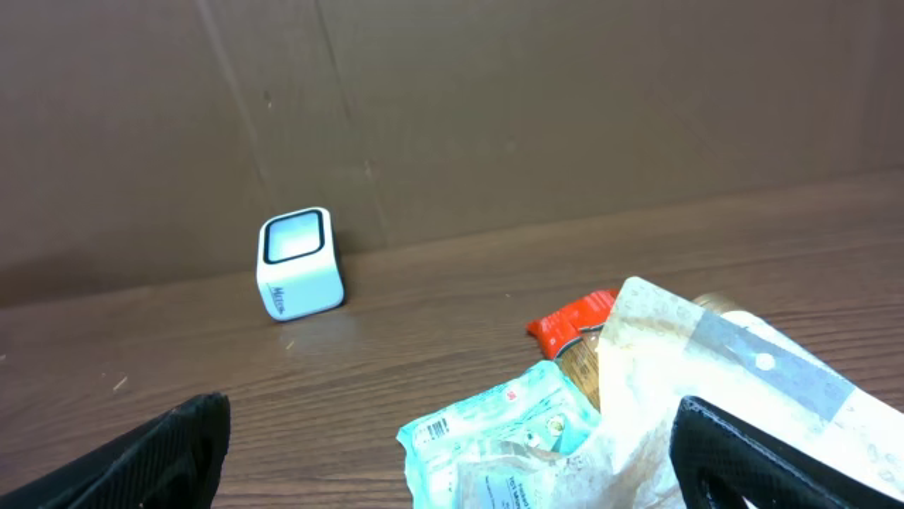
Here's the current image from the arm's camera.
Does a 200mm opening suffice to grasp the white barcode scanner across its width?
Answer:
Yes
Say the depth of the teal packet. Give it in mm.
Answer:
295mm
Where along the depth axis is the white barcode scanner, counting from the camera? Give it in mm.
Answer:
517mm
